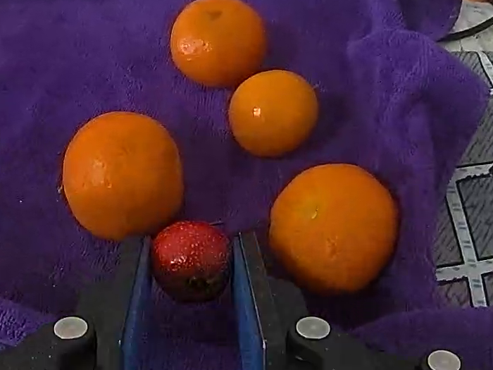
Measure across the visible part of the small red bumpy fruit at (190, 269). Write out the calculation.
Real span ≈ 2.2 cm
Edges: (190, 220), (190, 302)
Span in pixels = 302 - 220 = 82 px
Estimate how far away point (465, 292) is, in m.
0.118
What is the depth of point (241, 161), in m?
0.159
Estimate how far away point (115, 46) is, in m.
0.212
